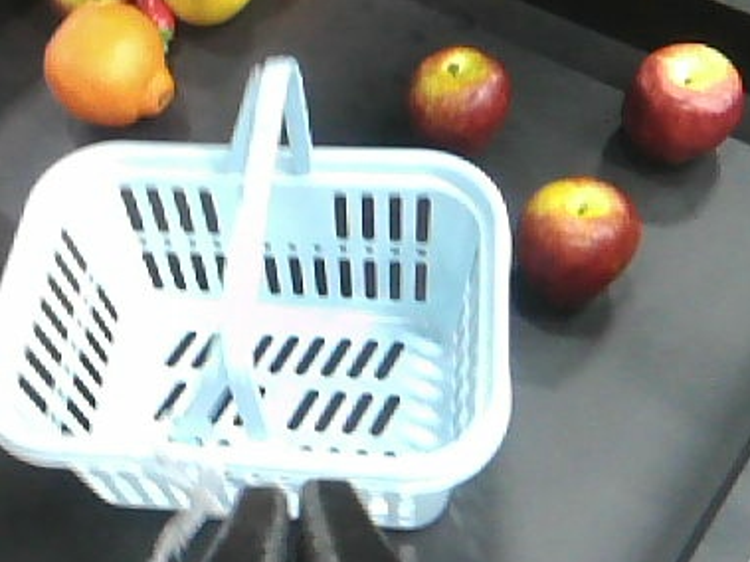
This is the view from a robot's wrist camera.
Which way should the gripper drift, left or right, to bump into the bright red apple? Right
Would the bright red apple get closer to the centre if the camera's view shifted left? No
